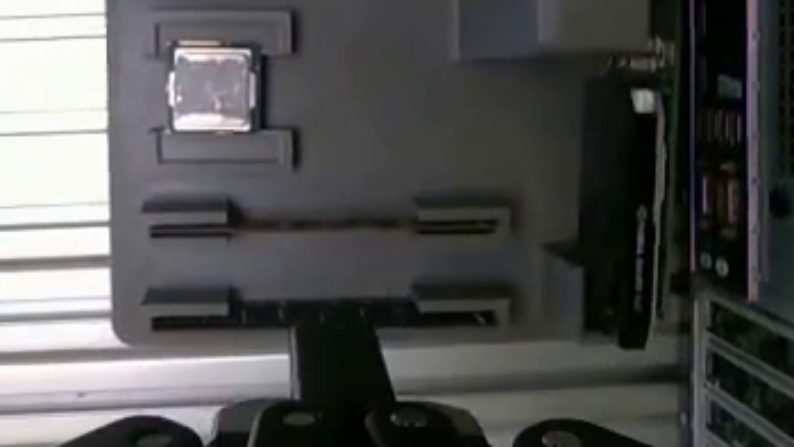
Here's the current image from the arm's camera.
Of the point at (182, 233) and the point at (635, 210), the point at (182, 233) is lower.
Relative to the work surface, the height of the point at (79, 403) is 0.000 metres.
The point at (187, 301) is 0.020 metres above the work surface.
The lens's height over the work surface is 0.367 metres.
